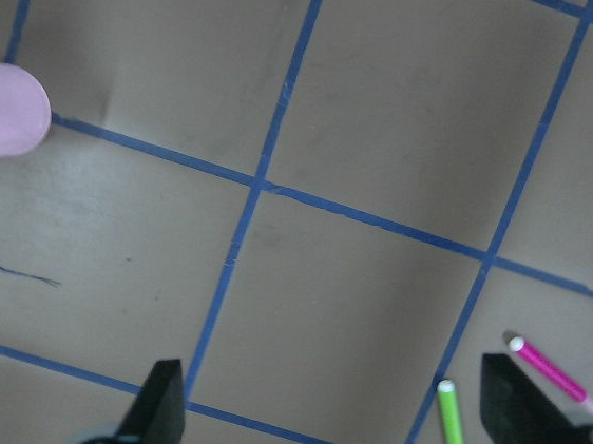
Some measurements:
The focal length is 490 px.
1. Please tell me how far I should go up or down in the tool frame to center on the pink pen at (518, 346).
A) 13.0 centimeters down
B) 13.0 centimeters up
A) 13.0 centimeters down
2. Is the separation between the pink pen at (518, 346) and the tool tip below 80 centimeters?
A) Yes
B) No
A) Yes
